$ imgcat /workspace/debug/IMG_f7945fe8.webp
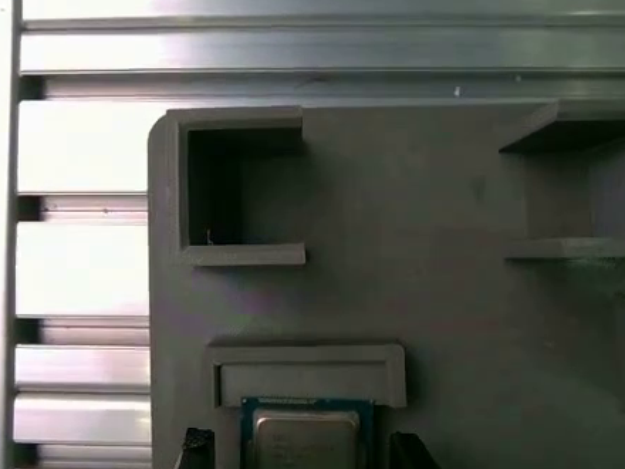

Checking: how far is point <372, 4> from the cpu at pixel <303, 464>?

About 0.143 metres

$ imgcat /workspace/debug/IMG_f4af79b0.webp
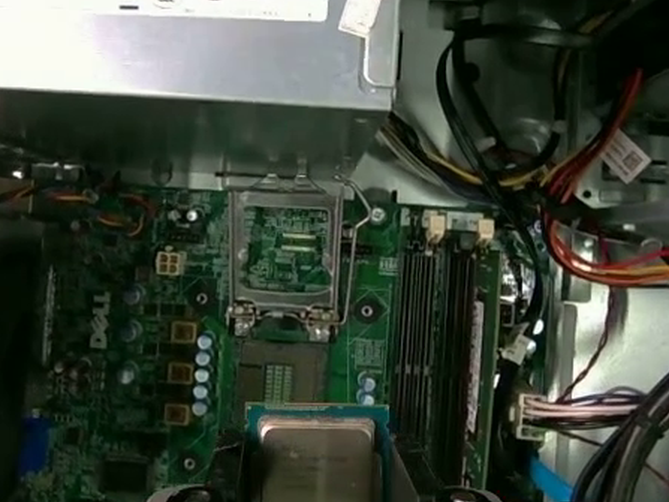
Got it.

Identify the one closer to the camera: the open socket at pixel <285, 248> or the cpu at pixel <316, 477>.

The cpu

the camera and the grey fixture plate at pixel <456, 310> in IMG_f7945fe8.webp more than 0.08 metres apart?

Yes

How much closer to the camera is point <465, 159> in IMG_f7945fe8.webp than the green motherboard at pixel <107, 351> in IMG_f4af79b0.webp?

0.091 metres

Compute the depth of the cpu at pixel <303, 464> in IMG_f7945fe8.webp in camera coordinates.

About 0.156 metres

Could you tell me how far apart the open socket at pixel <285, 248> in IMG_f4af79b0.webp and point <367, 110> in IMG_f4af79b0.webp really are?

About 0.146 metres

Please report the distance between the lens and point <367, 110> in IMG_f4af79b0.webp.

About 0.129 metres

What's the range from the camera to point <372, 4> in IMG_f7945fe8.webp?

About 0.183 metres

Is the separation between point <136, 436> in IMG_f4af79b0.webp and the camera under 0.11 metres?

No

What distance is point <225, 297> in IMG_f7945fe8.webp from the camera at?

About 0.171 metres

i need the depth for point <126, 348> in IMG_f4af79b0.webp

About 0.267 metres

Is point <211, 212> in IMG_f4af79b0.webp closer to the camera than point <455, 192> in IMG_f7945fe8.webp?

No

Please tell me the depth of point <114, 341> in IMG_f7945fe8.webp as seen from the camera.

About 0.178 metres

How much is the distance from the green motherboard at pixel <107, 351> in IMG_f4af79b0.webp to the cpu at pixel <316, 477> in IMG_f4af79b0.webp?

About 0.150 metres

